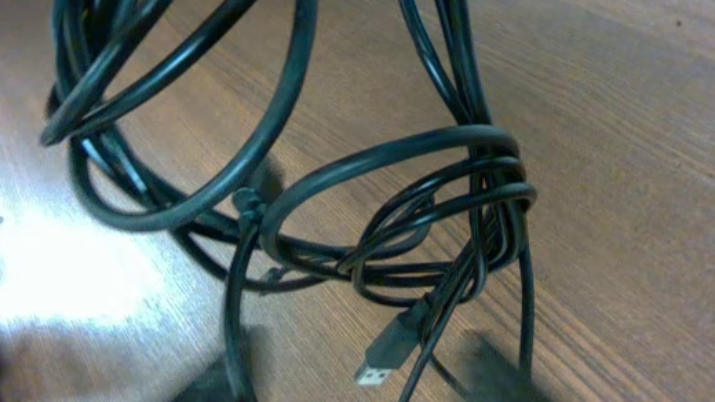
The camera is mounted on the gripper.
Compute the depth of the surface at 336,32 in camera coordinates.
(A) 0.466 m
(B) 0.904 m
A

What is the depth value of the surface at 142,287?
(A) 0.573 m
(B) 0.378 m
B

Is the separation between the surface at 171,40 and the camera under 0.3 m?
(A) Yes
(B) No
B

Quick one: the surface at 127,277 or the surface at 466,220, which is farther out from the camera?
(A) the surface at 127,277
(B) the surface at 466,220
A

Camera-to-surface at 51,326 range?
(A) 0.044 m
(B) 0.382 m
(C) 0.185 m
(D) 0.090 m
B

Is the surface at 245,309 less than 0.18 m from the camera?
(A) No
(B) Yes
A

